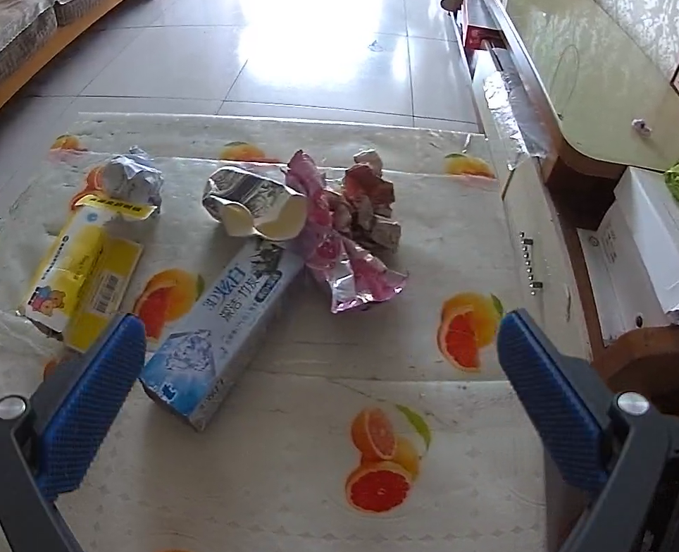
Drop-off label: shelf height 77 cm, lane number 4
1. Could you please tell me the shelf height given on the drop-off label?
The shelf height on the label is 77 cm.
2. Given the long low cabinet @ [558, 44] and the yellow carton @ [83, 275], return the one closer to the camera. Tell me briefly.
The yellow carton, I think.
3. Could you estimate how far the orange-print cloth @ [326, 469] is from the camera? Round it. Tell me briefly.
It's 0.27 metres away.
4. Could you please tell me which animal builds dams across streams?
The beaver.
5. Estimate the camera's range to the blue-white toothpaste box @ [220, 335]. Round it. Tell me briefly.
I'd estimate 0.28 metres.
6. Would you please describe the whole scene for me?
Several pieces of used packaging, including cartons and crumpled wrappers, lie on a pale surface printed with citrus fruit. Two blue-padded gripper fingers come in from the sides. Behind the surface is a shiny tiled floor, with a seat at the left and furniture along the right.
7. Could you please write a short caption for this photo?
A gripper reaches toward empty packaging and crumpled wrappers on a fruit-patterned table cover.
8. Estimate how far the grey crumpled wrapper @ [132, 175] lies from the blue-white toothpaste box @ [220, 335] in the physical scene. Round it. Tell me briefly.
approx 0.16 metres
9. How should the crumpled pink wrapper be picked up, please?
Pinch a raised fold gently.
